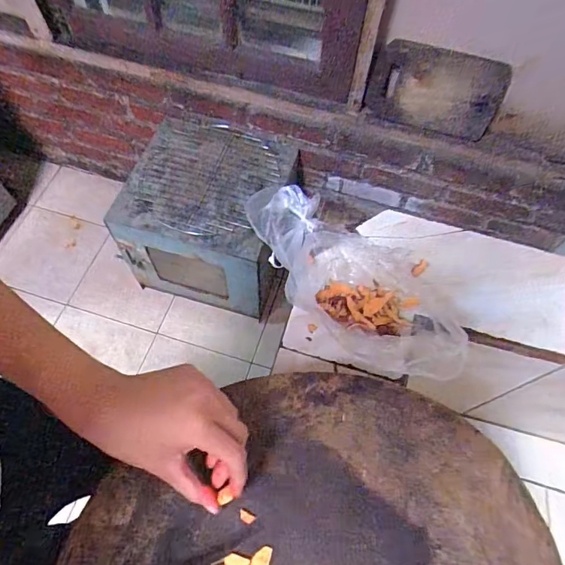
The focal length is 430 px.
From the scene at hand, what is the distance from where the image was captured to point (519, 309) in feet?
1.58

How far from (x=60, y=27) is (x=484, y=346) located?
4.023 feet

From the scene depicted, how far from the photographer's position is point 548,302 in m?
0.49

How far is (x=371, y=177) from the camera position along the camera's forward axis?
4.016 feet

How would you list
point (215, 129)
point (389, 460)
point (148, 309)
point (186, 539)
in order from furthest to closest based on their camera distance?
point (148, 309)
point (215, 129)
point (389, 460)
point (186, 539)

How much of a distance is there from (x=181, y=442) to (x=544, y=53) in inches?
43.54

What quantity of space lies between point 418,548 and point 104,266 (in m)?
1.24

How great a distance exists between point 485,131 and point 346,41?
1.324 feet

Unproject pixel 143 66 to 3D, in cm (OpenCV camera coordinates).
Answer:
(-36.7, -56.9, 112.3)

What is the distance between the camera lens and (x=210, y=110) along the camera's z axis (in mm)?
1168

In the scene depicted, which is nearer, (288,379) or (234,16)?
(288,379)

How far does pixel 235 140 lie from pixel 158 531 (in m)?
1.03

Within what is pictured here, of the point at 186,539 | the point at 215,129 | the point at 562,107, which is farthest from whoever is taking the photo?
the point at 215,129

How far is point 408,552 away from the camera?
1.047 ft

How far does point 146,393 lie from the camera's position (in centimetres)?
29.4

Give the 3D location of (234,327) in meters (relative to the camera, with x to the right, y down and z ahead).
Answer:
(-0.157, 0.148, 1.383)

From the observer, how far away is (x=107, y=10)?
1.04m

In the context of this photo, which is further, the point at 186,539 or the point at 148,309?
the point at 148,309

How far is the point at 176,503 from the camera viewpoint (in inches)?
12.75

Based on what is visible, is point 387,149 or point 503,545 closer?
point 503,545

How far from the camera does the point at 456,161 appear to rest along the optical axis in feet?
3.67

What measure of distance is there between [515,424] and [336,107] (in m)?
0.82

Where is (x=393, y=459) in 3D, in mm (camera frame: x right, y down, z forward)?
(91, 145, 350)
